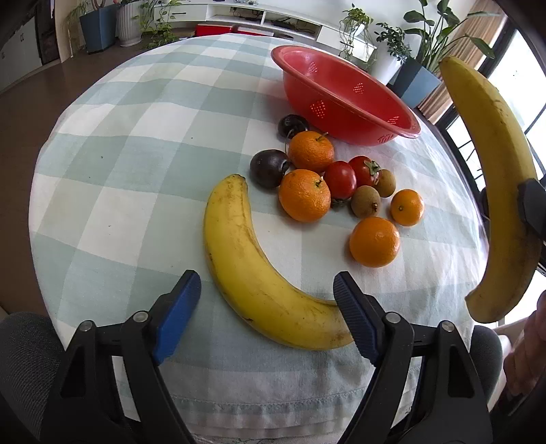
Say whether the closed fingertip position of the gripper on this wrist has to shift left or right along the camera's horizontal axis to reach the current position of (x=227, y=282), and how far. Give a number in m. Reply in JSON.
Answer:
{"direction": "left", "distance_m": 0.021}

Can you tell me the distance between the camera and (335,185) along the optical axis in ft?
0.539

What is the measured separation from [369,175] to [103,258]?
0.223m

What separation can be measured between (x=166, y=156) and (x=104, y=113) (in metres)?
0.124

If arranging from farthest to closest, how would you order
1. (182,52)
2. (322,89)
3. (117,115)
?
(182,52)
(117,115)
(322,89)

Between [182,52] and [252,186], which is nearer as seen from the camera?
[252,186]

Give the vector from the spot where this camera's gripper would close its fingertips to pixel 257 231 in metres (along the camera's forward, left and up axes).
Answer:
(0.019, 0.006, 0.026)

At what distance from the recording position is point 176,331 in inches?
2.96

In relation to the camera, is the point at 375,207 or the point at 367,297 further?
the point at 375,207

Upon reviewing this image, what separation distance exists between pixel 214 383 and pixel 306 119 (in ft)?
0.797

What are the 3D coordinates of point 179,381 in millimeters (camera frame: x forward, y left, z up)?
(88, 50, -93)

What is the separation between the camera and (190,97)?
7.99 inches

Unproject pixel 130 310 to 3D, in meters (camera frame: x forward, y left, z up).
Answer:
(0.103, 0.084, -0.057)

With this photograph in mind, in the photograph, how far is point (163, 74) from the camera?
0.716 ft

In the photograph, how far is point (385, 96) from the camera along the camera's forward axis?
237 millimetres

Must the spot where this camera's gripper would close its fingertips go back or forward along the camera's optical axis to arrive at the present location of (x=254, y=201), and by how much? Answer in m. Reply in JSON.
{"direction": "forward", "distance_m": 0.029}

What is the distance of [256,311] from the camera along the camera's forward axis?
0.333 feet

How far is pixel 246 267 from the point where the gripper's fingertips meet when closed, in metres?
0.025

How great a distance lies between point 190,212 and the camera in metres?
0.143

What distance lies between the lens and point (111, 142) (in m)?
0.153

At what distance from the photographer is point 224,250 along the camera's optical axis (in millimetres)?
115

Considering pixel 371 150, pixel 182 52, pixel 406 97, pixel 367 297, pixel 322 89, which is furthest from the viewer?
pixel 406 97

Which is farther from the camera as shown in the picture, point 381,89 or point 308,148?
point 381,89

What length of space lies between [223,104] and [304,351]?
0.241 meters

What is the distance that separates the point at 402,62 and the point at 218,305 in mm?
2301

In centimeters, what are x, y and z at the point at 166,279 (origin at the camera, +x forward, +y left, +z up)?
(11.9, 6.2, -3.8)

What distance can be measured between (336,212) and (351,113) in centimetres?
9.0
